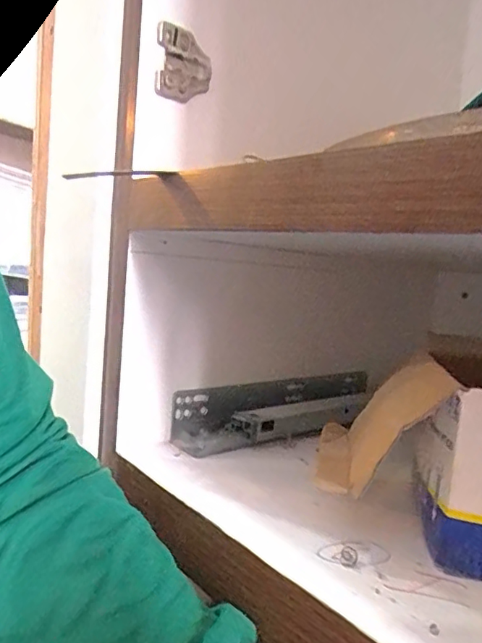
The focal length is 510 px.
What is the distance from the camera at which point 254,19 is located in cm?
41.2

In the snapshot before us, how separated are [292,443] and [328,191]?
26.7cm

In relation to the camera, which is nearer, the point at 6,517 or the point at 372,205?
the point at 372,205

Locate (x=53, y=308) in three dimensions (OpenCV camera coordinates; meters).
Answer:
(-0.180, -0.012, 0.496)

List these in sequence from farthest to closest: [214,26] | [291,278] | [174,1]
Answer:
[291,278] → [214,26] → [174,1]

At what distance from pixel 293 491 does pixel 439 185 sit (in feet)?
0.826

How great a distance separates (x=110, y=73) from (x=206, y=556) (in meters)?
0.368

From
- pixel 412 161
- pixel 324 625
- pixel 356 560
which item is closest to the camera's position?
pixel 412 161

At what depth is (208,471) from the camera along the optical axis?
39.8 centimetres

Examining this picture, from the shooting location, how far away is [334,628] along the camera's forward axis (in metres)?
0.244

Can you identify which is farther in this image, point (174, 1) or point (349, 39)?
point (174, 1)

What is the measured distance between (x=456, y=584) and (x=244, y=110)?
15.03 inches

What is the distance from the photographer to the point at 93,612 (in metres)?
0.271

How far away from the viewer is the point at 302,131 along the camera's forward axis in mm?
386

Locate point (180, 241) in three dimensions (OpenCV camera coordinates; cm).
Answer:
(-5.1, -6.7, 43.0)

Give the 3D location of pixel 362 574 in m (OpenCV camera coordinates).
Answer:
(0.066, 0.136, 0.277)

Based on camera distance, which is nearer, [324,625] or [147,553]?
[324,625]

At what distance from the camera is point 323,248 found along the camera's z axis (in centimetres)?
49.9

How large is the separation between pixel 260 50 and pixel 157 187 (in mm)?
149

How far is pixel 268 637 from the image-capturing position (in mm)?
277

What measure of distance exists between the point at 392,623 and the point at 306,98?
1.075 ft

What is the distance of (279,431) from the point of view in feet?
1.502

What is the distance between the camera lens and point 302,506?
1.158 feet
